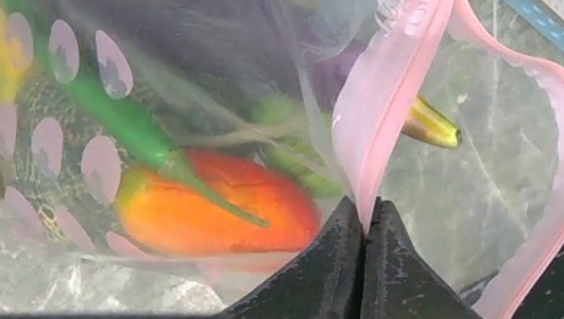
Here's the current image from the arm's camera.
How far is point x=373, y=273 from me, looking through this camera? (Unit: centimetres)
From the look of it, point x=373, y=273 is 9.6cm from the camera.
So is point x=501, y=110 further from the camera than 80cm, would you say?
No.
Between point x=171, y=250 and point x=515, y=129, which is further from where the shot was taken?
Checking point x=515, y=129 against point x=171, y=250, the farther from the camera turns out to be point x=515, y=129.
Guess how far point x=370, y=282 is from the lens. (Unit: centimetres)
The camera is separated from point x=370, y=282 by 9.3cm.
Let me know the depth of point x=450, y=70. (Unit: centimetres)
In camera coordinates, point x=450, y=70 has a depth of 42.5cm.
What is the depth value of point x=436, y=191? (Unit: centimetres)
From the viewpoint of this photo, point x=436, y=191 is 43.9cm away.
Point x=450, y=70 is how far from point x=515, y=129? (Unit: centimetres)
Straight-line distance, point x=515, y=129 to point x=450, y=70: 7.0cm.
